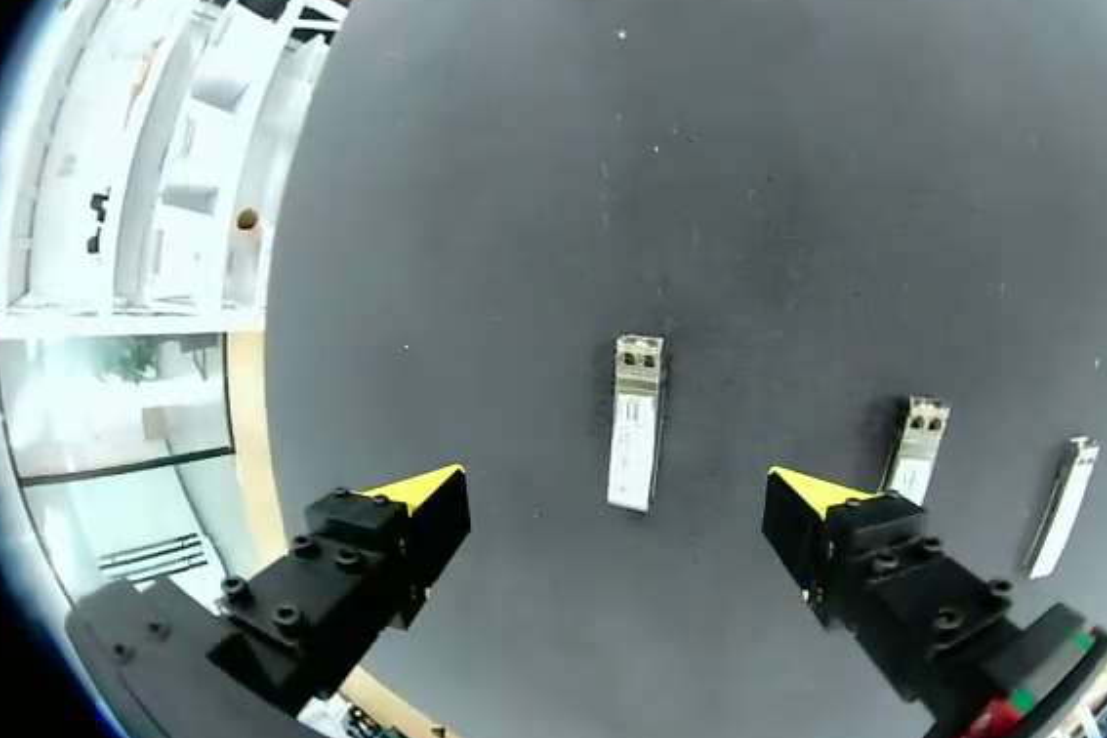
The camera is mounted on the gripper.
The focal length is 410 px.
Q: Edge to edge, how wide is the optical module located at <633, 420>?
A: approximately 0.016 m
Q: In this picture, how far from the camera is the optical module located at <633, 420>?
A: approximately 0.128 m
